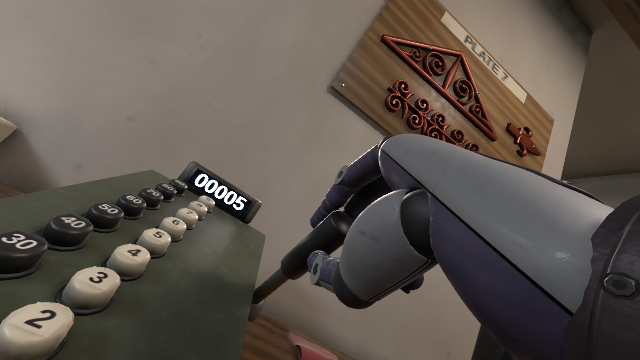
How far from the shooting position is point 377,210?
86 mm

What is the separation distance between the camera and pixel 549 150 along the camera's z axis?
0.999 m

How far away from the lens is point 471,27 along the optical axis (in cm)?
93.1

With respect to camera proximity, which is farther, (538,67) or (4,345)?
(538,67)

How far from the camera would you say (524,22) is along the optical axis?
3.504 ft

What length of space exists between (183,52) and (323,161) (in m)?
0.433

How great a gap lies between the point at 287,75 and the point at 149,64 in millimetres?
321

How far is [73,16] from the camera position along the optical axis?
485 mm

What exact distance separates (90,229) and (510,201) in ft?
0.725

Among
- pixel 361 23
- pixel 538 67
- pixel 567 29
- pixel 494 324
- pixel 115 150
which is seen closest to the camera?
pixel 494 324

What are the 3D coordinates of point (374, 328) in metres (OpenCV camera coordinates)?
(0.148, 0.404, 0.618)

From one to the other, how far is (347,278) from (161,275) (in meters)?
0.149

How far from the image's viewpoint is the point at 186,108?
21.05 inches

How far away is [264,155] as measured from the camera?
0.581 metres

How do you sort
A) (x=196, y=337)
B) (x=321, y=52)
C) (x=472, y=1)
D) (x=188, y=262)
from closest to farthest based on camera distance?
(x=196, y=337) → (x=188, y=262) → (x=321, y=52) → (x=472, y=1)

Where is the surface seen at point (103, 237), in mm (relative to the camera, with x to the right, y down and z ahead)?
(-158, 42, 166)

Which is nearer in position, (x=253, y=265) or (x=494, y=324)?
(x=494, y=324)

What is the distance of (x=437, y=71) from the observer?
0.785m

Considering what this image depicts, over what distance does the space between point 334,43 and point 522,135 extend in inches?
32.15

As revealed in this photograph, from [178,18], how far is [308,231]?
24.28 inches

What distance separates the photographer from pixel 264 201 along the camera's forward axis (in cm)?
56.6

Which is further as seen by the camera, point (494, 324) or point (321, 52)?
point (321, 52)

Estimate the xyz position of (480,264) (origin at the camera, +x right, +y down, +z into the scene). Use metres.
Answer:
(0.037, 0.020, 0.053)
